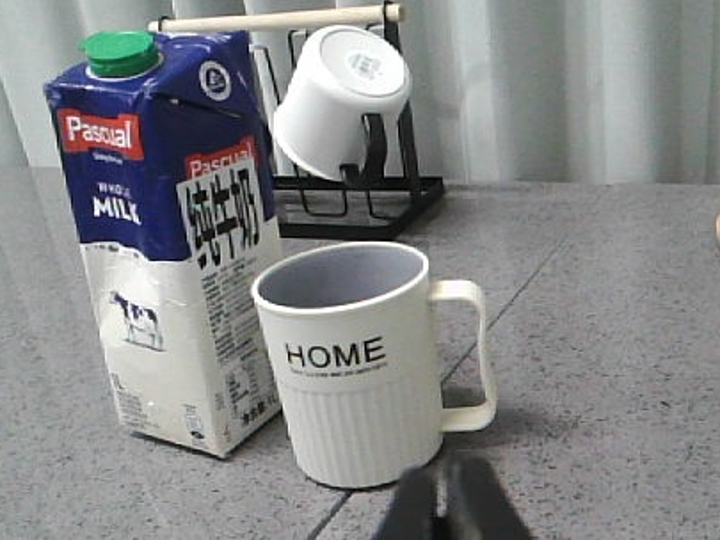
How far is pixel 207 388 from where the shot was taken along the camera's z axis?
43.4 cm

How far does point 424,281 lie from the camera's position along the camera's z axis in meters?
0.392

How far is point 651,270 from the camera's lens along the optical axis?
1.927ft

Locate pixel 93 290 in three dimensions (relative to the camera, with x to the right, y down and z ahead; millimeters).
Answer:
(-133, 10, 455)

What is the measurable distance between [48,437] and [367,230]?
0.308 m

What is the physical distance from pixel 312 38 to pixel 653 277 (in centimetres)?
30.8

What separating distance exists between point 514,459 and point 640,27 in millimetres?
448

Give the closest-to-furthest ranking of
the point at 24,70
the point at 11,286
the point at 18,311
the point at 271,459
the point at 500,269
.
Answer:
1. the point at 271,459
2. the point at 500,269
3. the point at 18,311
4. the point at 11,286
5. the point at 24,70

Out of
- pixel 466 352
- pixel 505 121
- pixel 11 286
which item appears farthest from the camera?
pixel 505 121

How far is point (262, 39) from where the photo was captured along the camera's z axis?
0.780 m

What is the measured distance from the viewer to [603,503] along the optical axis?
1.230 feet

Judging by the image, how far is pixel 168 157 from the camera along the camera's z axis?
1.298ft

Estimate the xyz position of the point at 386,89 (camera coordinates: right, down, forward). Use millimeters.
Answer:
(20, -134, 654)

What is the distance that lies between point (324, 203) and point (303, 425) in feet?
1.381

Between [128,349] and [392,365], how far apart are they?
5.71 inches

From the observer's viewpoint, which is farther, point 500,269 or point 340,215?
point 340,215

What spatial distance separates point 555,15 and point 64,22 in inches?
22.87

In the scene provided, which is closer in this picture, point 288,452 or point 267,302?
point 267,302

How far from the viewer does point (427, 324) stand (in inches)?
15.70

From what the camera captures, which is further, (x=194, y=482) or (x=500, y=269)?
(x=500, y=269)

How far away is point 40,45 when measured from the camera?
106.3 cm

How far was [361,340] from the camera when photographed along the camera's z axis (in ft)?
1.241

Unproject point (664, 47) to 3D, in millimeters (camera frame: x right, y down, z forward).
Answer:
(254, -187, 721)
